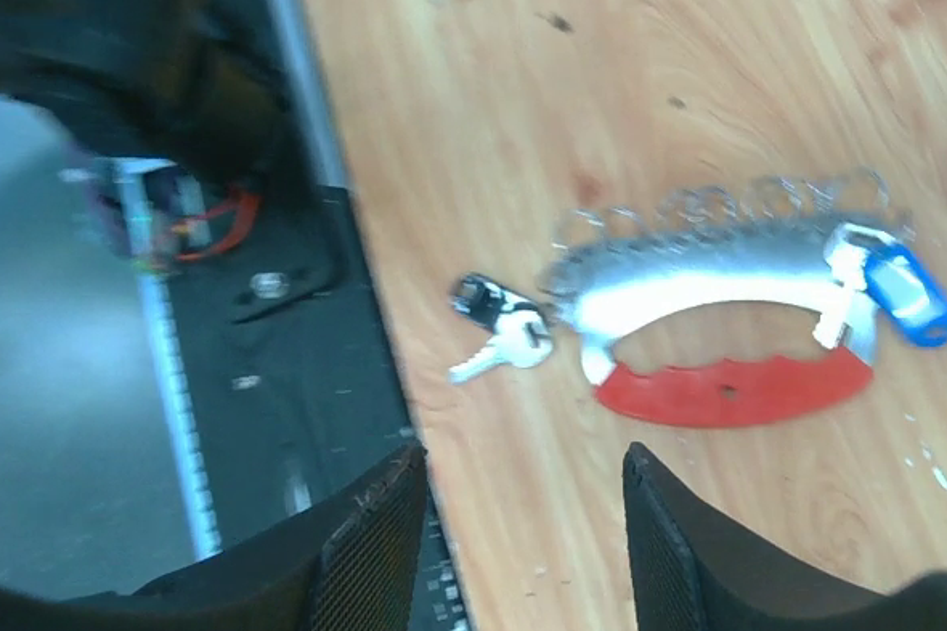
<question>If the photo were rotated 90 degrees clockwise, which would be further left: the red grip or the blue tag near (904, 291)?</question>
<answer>the red grip</answer>
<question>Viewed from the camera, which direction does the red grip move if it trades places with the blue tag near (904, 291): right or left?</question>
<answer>right</answer>
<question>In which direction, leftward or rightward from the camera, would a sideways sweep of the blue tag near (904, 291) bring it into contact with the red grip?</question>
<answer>leftward</answer>
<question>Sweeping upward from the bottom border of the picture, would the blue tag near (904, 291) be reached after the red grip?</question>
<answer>yes</answer>
